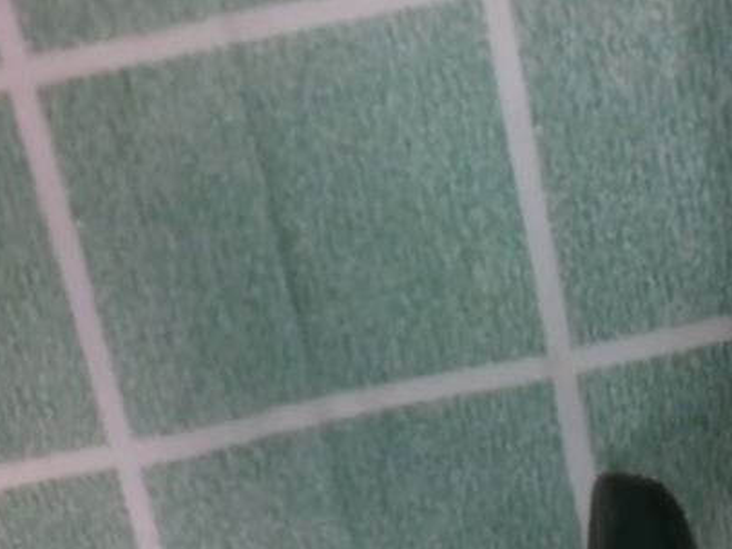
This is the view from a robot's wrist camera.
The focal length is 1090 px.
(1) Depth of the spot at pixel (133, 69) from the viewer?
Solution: 10.8 centimetres
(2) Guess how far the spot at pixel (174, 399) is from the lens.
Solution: 11.1 centimetres
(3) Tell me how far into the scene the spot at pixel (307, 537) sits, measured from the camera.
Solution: 11.0 centimetres
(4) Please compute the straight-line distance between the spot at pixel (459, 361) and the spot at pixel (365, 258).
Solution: 1.4 centimetres
